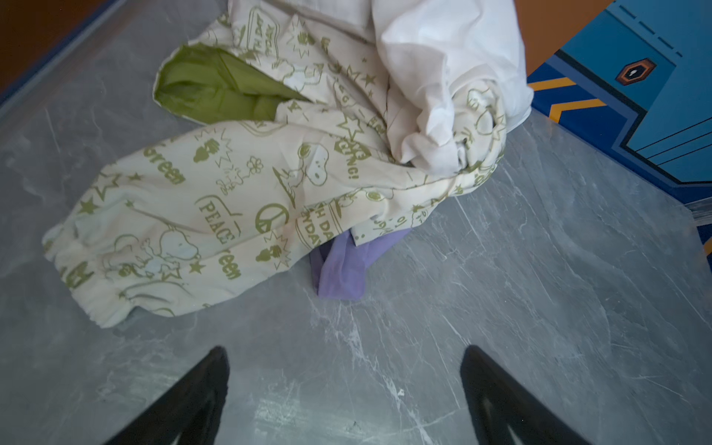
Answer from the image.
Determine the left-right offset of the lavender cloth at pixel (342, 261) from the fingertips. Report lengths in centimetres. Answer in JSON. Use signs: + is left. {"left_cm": 0.4}
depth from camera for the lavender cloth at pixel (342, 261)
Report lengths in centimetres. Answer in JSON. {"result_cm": 22.9}
